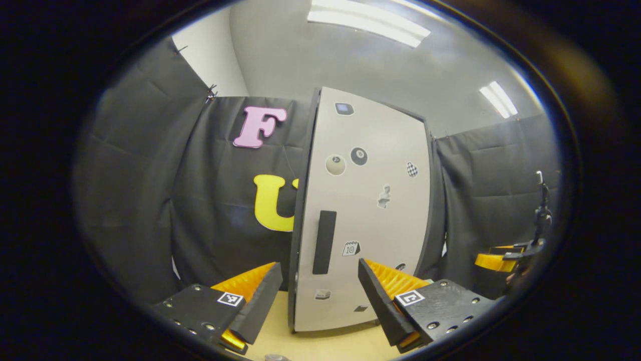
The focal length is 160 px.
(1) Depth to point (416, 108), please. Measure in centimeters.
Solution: 189.6 centimeters.
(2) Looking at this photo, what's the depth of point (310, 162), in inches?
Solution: 14.6 inches.
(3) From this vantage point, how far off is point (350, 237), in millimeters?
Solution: 361 millimeters.
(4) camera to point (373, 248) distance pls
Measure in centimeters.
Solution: 36.7 centimeters.
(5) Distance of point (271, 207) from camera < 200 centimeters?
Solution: Yes.
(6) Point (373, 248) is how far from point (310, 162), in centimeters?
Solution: 29.6 centimeters.
